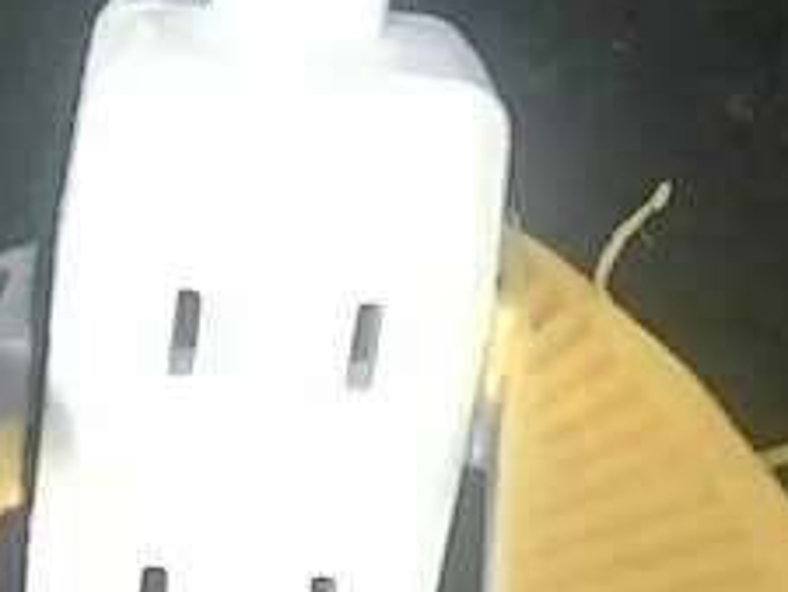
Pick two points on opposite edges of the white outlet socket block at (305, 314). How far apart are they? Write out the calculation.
Actual size ≈ 3.1 cm
Edge pixels: (54, 283), (485, 337)
Size in the image = √((485 - 54)² + (337 - 283)²) = 434 px
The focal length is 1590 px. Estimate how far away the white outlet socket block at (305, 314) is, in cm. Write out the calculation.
Depth = focal length · actual size / size in the image = 1590 · 3.1 / 434 = 11.4 cm
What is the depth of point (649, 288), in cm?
17.9
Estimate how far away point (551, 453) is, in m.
0.11
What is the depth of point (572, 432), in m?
0.11
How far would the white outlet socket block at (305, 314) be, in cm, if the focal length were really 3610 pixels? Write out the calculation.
Depth = focal length · actual size / size in the image = 3610 · 3.1 / 434 = 25.8 cm
